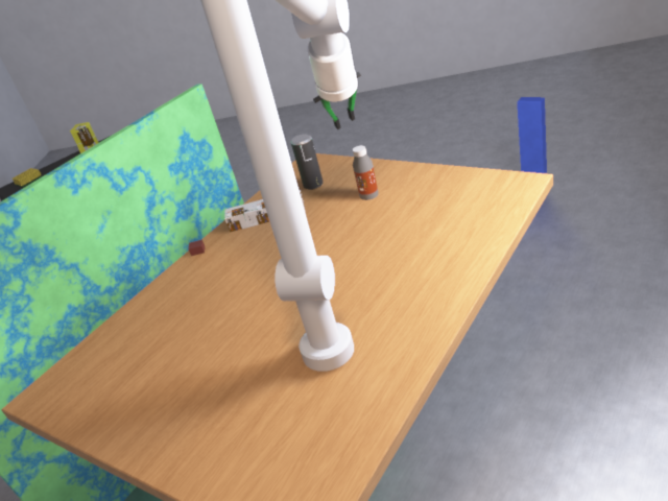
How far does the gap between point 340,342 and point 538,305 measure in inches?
50.97

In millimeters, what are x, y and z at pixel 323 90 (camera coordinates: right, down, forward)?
(-20, -292, 1137)

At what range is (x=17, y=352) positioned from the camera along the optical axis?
152.5cm

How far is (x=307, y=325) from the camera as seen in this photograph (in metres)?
1.022

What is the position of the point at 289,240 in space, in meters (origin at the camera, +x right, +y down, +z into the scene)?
(-0.065, -0.015, 0.927)

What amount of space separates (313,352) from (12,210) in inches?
33.73

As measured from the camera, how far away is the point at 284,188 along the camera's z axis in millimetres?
883

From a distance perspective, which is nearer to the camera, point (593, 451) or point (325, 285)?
point (325, 285)

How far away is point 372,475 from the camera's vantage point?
86.9cm

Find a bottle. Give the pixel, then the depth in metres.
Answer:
[364,174], 1.450 metres

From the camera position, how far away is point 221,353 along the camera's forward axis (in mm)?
1152

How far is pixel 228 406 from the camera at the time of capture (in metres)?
1.039

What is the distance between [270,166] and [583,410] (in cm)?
132.5

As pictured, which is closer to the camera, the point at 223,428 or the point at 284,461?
the point at 284,461

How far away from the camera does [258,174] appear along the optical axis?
2.880 ft

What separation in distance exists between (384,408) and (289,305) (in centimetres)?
34.0

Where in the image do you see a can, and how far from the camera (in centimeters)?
[307,162], 154.4 centimeters

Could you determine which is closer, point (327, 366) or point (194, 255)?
point (327, 366)

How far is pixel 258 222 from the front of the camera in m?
1.503
